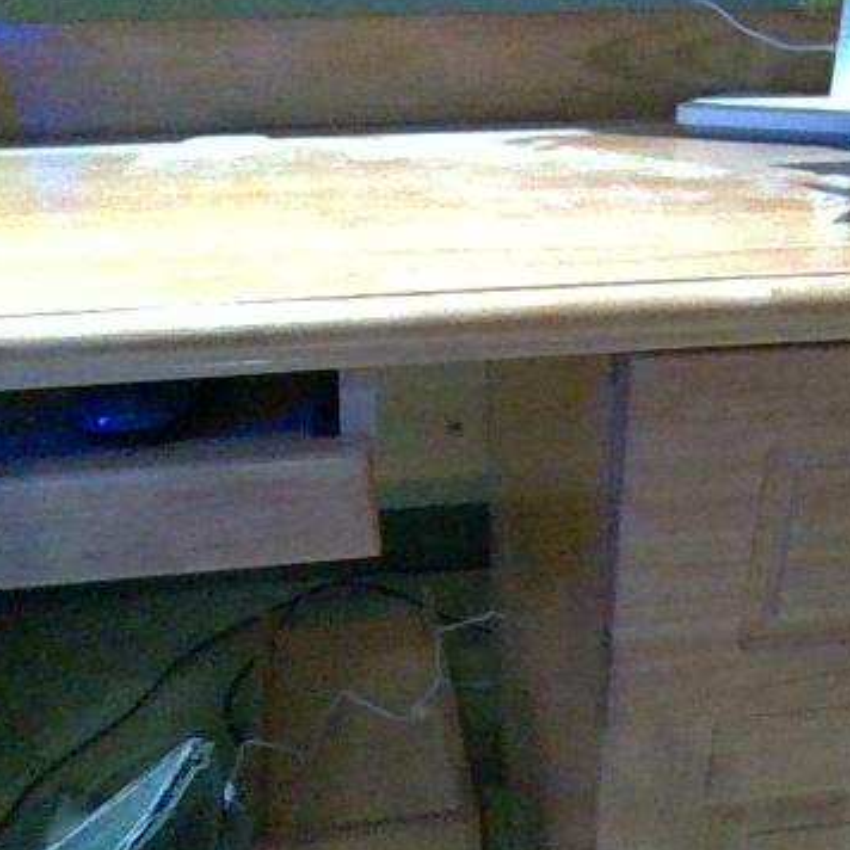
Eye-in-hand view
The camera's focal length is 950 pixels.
Along the approach direction, how far must the gripper still advance to reach the mouse at (127, 414)? Give it in centimetres.
27cm
Left or right of the claw is the mouse at (127, 414)?
Left
